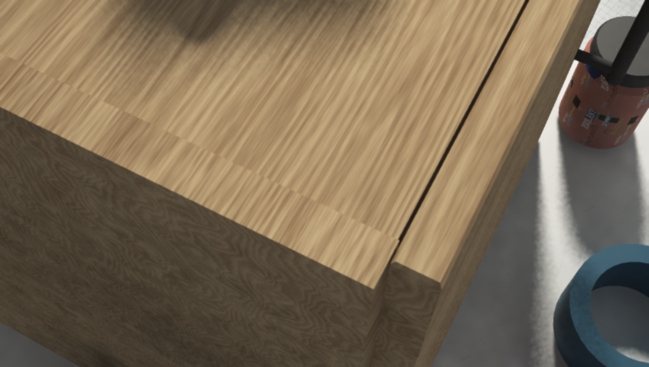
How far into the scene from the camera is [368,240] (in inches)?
8.09

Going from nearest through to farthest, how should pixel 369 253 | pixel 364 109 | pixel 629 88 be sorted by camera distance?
pixel 369 253 < pixel 364 109 < pixel 629 88

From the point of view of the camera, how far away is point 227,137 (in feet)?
0.722

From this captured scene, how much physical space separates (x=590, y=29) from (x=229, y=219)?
1503 millimetres

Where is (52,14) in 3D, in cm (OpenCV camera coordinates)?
(-7.9, -4.9, 24.0)

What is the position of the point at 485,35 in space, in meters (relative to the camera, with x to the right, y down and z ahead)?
(0.046, -0.042, 0.237)

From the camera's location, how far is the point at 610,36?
637 millimetres

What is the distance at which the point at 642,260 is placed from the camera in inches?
24.01

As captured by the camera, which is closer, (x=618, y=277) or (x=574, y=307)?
(x=574, y=307)

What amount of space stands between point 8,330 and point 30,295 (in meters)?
0.195

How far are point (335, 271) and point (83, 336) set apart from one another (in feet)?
1.068

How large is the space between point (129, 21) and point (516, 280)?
0.480 meters

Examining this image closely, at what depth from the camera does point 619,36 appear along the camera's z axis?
0.637 meters

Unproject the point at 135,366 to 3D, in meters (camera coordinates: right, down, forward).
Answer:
(-0.111, 0.108, 0.485)

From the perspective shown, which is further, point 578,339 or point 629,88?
point 629,88

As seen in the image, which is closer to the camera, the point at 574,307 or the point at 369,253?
the point at 369,253

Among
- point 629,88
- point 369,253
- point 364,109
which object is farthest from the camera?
point 629,88

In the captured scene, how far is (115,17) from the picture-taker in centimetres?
23.9

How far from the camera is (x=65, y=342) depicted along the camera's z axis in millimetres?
549

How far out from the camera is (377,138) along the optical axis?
0.220 metres

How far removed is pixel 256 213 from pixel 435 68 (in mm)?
66

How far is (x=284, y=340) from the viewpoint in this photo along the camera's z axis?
10.90 inches
